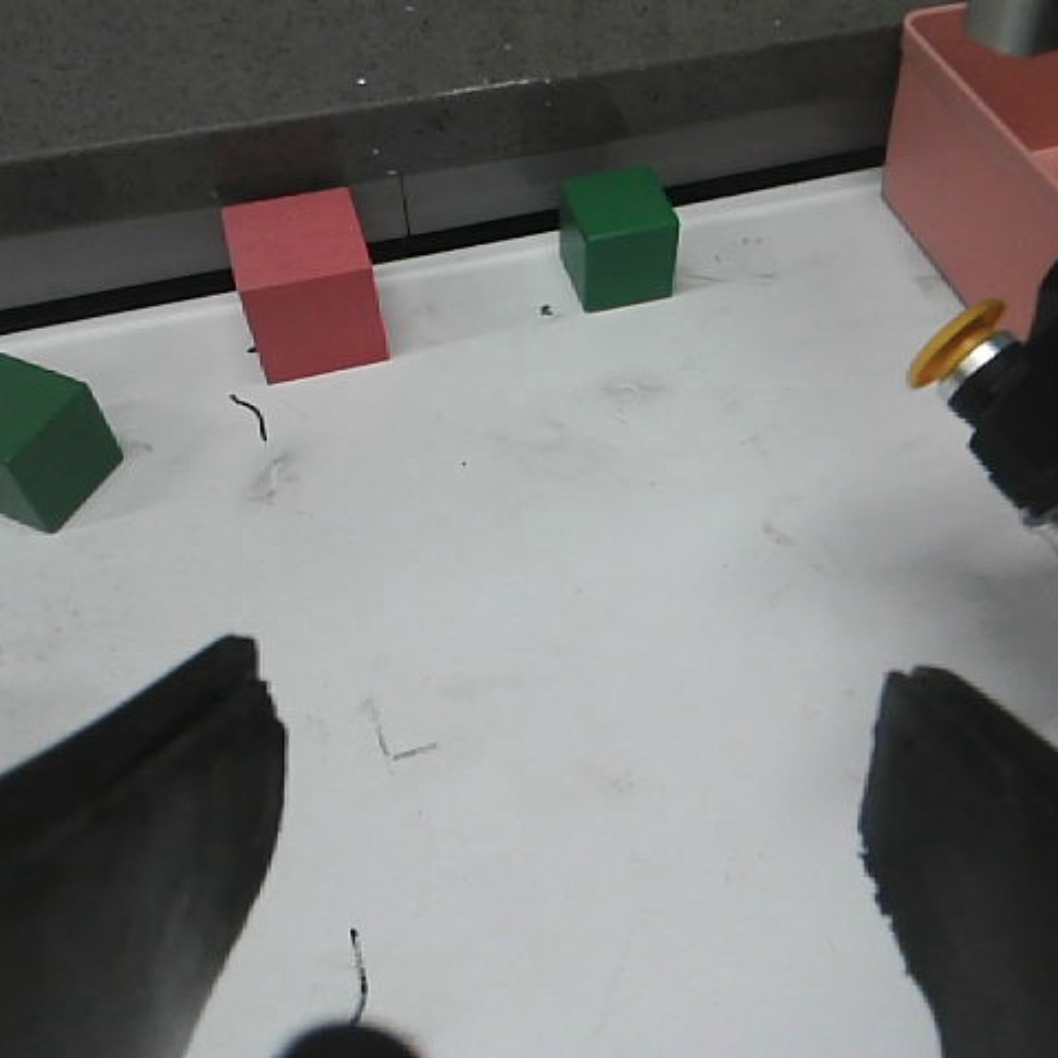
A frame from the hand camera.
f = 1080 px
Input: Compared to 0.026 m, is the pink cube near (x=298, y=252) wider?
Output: Yes
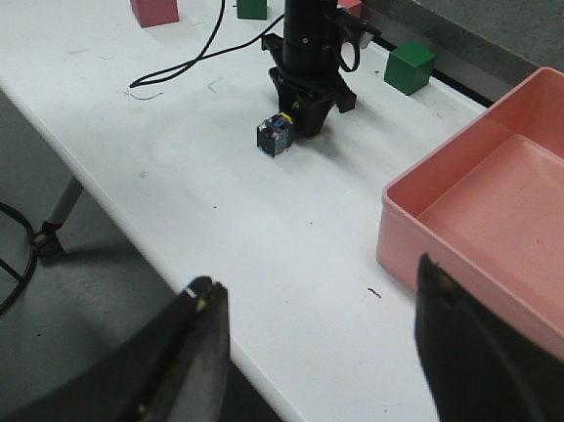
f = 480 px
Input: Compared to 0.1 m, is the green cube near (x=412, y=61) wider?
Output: No
